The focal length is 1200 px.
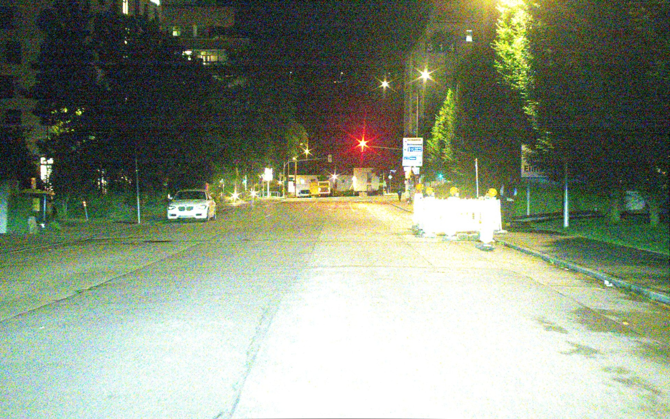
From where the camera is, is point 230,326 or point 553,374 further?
point 230,326

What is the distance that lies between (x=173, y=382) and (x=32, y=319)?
4.48 metres

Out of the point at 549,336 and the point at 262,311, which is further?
the point at 262,311

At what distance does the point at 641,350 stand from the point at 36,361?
5.52 metres

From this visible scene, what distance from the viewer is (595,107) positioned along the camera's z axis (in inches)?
1132

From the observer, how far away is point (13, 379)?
9.07 meters

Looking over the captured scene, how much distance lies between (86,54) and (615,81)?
117 feet

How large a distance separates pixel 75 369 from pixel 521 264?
14.5m

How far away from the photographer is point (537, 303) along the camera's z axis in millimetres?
15361

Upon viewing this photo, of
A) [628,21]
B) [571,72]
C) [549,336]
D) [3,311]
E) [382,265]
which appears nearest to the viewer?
[549,336]

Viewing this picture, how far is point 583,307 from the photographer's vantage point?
15.0 m

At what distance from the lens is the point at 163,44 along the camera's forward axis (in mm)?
56973

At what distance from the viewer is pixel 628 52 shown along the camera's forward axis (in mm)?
23277

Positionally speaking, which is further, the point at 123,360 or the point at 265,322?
the point at 265,322

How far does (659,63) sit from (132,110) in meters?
37.5

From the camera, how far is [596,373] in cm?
978

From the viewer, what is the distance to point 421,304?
1482cm

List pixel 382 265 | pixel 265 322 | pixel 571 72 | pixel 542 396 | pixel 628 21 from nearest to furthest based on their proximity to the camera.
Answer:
pixel 542 396, pixel 265 322, pixel 382 265, pixel 628 21, pixel 571 72

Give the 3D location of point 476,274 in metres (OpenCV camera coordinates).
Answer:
(2.39, 1.14, 19.89)

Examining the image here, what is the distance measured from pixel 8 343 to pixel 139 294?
16.7 ft

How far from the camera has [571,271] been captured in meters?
21.1

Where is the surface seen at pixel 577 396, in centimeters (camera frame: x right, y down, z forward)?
(178, 138, 868)

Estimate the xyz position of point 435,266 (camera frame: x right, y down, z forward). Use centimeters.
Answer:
(183, 109, 2133)
